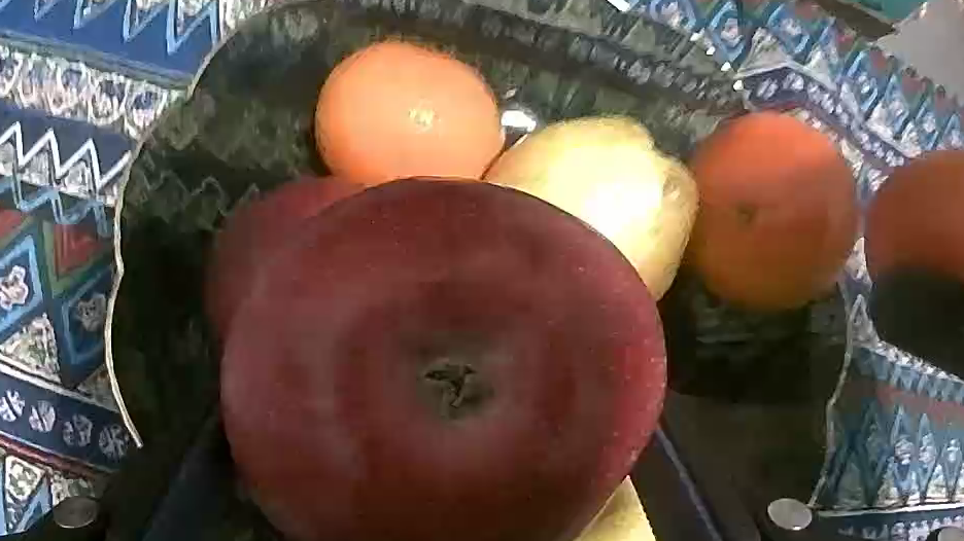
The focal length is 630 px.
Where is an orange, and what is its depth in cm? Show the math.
Location: (401, 107)
Edge pixels: (315, 116), (497, 105)
Size in the image = √((497 - 315)² + (116 - 105)²) = 182 px
True size ≈ 6.0 cm
Depth = focal length · true size / size in the image = 630 · 6.0 / 182 = 20.8 cm
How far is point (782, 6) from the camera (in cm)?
29.2
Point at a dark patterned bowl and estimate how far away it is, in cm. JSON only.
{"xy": [549, 42], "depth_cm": 25.4}
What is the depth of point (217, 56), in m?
0.198
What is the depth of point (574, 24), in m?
0.246
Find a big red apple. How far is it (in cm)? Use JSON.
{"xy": [446, 371], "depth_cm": 7.6}
